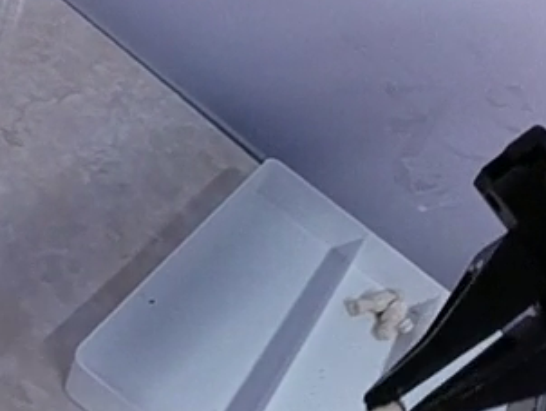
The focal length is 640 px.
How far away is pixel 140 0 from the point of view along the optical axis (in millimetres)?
664

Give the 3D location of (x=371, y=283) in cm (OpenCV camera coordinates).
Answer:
(8.2, 6.5, 52.8)

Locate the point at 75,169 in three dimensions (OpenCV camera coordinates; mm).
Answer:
(-148, -29, 463)

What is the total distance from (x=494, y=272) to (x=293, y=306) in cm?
28.4

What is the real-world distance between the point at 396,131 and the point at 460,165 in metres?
0.07

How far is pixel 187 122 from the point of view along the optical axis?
22.41 inches

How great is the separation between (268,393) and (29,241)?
185mm

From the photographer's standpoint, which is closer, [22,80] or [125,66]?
[22,80]

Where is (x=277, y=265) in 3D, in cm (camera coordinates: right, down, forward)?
(0.3, 4.6, 48.9)

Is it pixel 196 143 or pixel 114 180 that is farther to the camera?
pixel 196 143

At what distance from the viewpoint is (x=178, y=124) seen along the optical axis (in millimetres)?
561

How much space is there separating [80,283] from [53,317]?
0.113 feet

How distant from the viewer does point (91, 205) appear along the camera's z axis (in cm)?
44.6

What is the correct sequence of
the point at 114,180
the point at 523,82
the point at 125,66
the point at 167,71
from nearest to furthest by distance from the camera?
1. the point at 114,180
2. the point at 523,82
3. the point at 125,66
4. the point at 167,71

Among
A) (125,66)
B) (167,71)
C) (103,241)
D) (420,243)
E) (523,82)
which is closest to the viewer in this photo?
(103,241)

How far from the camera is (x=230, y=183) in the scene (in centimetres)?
53.9

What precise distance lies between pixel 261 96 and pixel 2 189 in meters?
0.30

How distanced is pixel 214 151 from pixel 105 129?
99 millimetres

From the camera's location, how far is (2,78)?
1.618 feet

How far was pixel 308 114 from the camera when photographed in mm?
630

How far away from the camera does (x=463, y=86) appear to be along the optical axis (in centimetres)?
54.8

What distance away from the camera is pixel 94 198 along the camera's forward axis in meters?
0.45

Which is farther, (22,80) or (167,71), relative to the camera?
(167,71)
